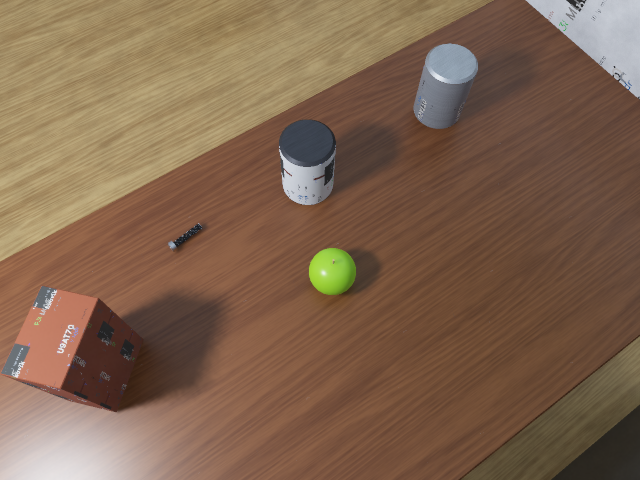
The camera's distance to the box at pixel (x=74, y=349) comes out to 53 centimetres.
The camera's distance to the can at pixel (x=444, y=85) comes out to 76 centimetres.
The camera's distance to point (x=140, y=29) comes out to 176 centimetres.
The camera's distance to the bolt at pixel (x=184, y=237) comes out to 76 centimetres.
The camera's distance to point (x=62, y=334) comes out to 54 centimetres.
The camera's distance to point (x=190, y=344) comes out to 70 centimetres.
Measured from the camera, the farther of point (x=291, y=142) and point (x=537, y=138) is point (x=537, y=138).
